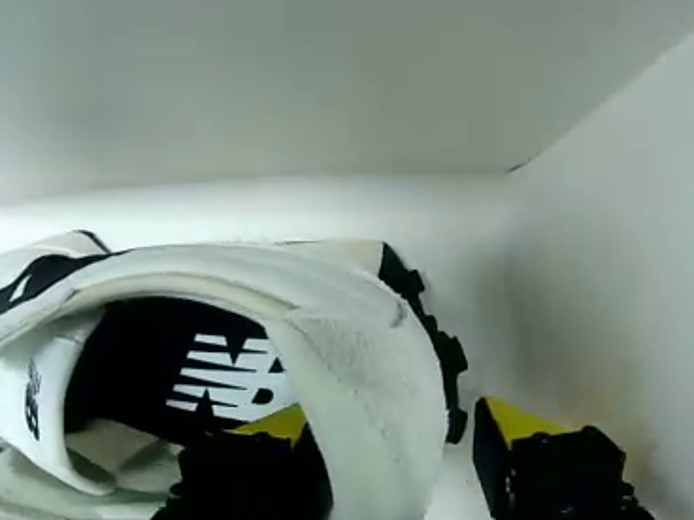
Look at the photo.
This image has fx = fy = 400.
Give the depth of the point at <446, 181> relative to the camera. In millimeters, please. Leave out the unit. 160
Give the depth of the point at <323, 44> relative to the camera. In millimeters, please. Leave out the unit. 67
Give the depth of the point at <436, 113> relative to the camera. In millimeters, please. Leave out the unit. 99
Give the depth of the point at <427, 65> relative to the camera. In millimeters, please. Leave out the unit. 73
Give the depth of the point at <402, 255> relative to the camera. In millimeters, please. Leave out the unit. 162
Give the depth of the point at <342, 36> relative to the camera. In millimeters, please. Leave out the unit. 64
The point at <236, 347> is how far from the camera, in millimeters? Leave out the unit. 126
